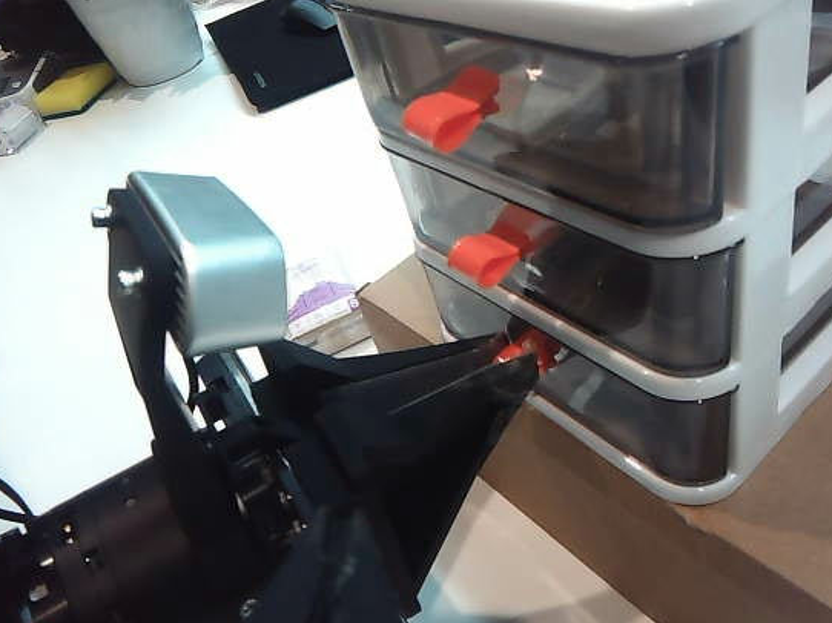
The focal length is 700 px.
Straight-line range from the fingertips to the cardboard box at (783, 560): 162 millimetres.
